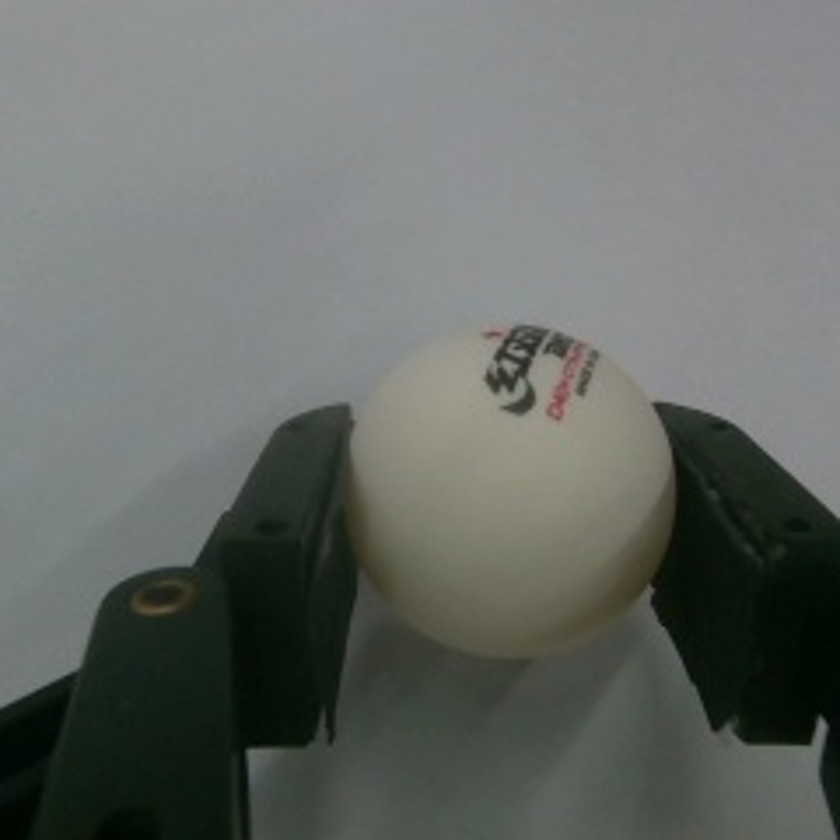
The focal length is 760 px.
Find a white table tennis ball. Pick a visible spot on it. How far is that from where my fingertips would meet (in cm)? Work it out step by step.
Where the fingertips would meet: at (496, 463), depth: about 11.2 cm
White table tennis ball: at (512, 463), depth: about 6.6 cm
Forward = object depth - fingertip depth = 6.6 - 11.2 = -4.6 cm
Right of the fingertips: about -0.3 cm
Down from the fingertips: about -0.3 cm
Distance = sqrt(forward^2 + right^2 + down^2) = sqrt((-4.6)^2 + (-0.3)^2 + (-0.3)^2) = 4.6 cm
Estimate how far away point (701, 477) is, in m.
0.076
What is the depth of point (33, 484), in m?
0.115
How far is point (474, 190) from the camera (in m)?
0.157
